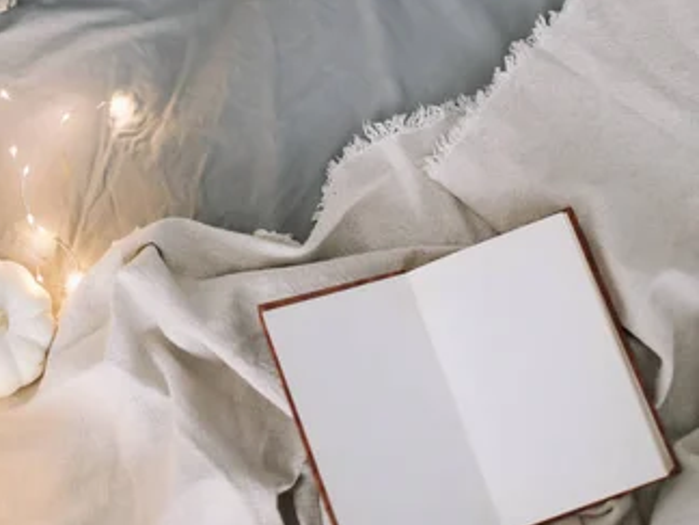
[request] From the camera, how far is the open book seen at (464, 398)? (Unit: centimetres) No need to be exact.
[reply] approximately 131 centimetres
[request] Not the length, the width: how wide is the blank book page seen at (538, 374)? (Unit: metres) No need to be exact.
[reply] approximately 0.13 metres
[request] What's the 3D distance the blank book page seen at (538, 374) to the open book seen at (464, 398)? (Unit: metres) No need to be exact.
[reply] approximately 0.06 metres
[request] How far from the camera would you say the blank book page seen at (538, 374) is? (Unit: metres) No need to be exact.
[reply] approximately 1.30 metres
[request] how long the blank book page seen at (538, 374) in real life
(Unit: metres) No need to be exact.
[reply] approximately 0.21 metres
